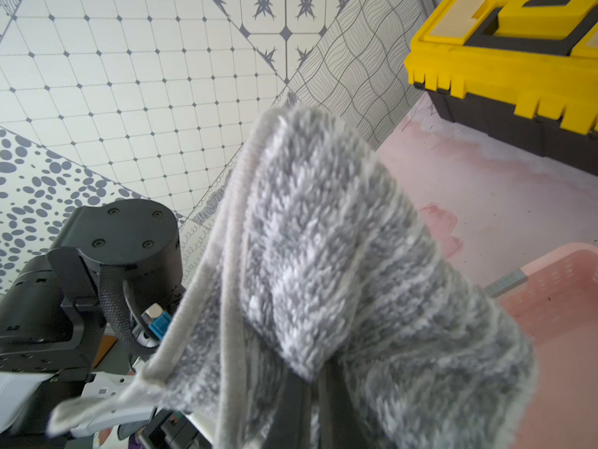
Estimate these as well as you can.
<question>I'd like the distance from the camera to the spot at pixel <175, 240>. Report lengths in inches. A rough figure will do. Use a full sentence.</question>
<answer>The z-distance from the camera to the spot at pixel <175, 240> is 7 in.</answer>
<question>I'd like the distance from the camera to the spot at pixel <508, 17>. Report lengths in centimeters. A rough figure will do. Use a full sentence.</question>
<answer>The depth of the spot at pixel <508, 17> is 30 cm.</answer>
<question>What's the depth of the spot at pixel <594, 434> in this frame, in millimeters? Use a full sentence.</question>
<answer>The camera is separated from the spot at pixel <594, 434> by 247 mm.</answer>
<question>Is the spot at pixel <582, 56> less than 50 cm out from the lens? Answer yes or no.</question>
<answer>yes</answer>
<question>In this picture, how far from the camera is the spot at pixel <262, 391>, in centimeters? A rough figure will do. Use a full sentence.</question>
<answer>Along the camera's viewing axis, the spot at pixel <262, 391> is 8 cm out.</answer>
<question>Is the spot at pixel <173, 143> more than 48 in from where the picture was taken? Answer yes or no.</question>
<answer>no</answer>
